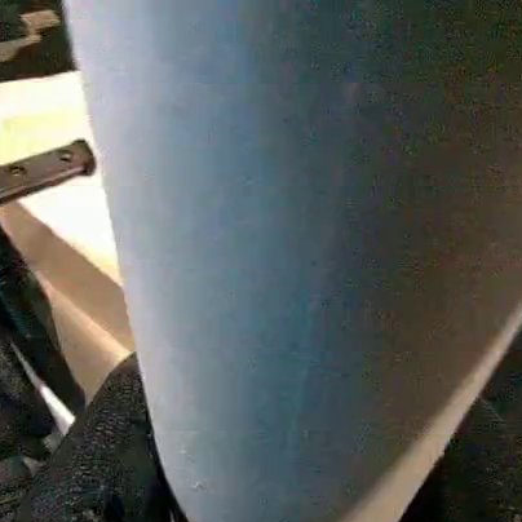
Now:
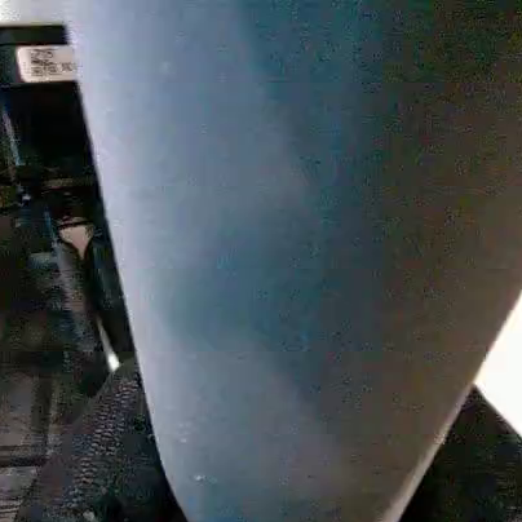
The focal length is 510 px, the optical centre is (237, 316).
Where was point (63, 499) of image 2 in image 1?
on the gripper
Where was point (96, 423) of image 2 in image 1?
on the gripper
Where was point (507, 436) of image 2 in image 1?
on the gripper
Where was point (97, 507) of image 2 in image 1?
on the gripper
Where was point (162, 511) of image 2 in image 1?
on the gripper
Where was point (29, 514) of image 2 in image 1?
on the gripper
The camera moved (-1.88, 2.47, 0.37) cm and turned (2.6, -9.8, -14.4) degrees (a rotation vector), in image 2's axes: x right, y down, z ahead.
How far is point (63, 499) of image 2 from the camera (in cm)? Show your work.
Match in image 1: it moves with the camera, so can't triangulate
Estimated depth ≈ 6.2 cm
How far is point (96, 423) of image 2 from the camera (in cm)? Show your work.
Match in image 1: it moves with the camera, so can't triangulate
Estimated depth ≈ 7.5 cm
